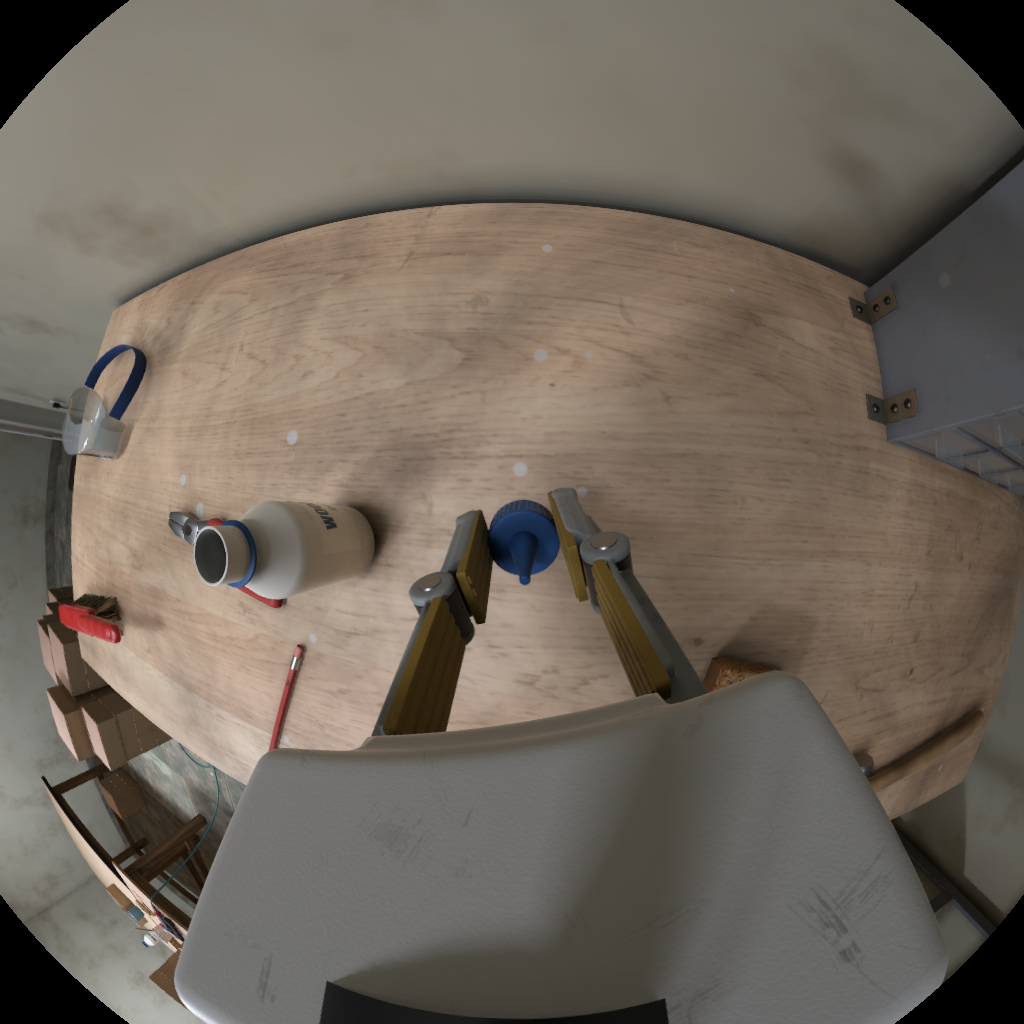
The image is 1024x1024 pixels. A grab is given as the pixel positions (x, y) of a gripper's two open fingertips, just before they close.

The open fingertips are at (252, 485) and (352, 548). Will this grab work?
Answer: No

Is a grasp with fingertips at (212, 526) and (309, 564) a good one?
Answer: Yes

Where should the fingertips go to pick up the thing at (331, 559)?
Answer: [[240, 612], [254, 486]]

